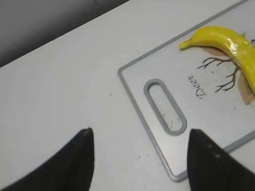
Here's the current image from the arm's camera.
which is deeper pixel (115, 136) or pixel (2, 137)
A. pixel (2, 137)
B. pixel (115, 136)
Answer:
A.
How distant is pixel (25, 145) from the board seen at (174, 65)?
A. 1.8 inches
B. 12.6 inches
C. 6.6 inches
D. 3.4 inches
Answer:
B.
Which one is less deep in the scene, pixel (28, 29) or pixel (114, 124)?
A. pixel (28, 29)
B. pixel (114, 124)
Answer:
B.
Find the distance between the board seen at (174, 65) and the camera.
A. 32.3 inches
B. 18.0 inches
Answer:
B.
